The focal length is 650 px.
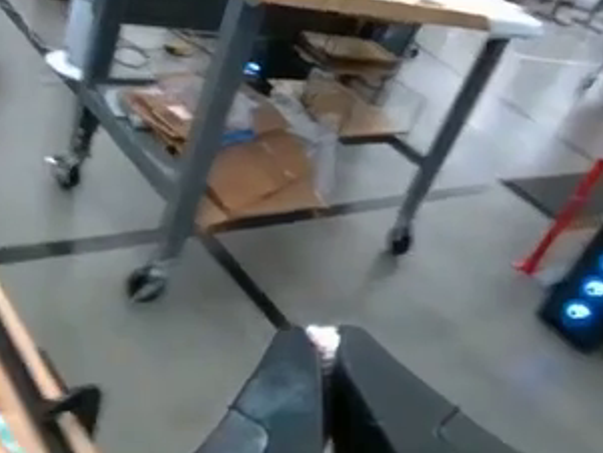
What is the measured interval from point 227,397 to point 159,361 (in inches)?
8.48

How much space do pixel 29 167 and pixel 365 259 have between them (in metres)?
1.331

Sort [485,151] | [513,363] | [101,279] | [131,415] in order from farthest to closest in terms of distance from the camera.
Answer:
1. [485,151]
2. [513,363]
3. [101,279]
4. [131,415]

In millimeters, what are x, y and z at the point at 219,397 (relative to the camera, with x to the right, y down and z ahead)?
(-228, 472, 1764)

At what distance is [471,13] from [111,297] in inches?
53.91

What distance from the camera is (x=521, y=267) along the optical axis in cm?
304.9

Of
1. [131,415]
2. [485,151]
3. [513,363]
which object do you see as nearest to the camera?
[131,415]

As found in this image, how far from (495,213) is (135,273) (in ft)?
7.044

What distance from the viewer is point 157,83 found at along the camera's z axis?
209.4 centimetres

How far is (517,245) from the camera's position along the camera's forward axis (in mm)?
3227

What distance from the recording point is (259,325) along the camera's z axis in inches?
81.55

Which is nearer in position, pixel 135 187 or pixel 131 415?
pixel 131 415

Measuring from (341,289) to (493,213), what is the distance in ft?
4.487

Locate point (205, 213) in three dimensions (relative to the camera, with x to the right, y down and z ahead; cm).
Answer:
(-27.8, -3.6, 186.0)

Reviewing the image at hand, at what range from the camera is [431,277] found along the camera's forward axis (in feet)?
8.832

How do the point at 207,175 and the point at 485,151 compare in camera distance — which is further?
the point at 485,151

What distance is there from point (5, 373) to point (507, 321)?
2.243 meters

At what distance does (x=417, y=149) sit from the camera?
274.5 centimetres

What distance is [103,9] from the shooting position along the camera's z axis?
1946mm

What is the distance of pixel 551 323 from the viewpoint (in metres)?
2.727

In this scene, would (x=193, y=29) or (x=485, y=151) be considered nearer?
(x=193, y=29)

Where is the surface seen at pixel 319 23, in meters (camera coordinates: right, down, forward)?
(0.063, -0.765, 2.502)

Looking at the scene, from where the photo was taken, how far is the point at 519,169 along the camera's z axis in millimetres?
4072
